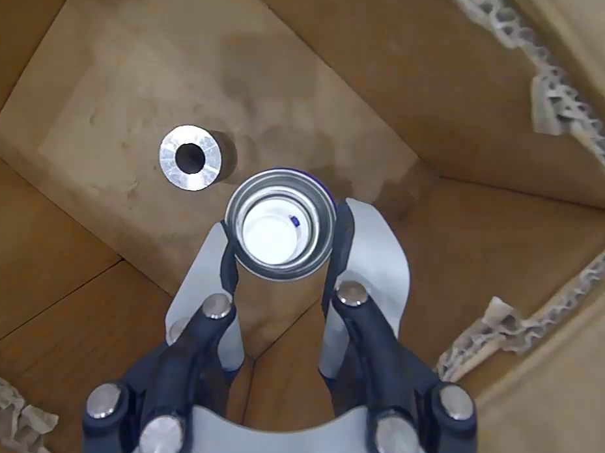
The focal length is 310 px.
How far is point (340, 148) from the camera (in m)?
0.235
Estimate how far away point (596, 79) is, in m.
0.074
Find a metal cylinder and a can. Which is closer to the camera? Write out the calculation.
Metal cylinder: pixel (197, 157), depth ≈ 20.6 cm
Can: pixel (281, 215), depth ≈ 10.6 cm
Comparison: 10.6 < 20.6
Answer: can
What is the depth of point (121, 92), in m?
0.227
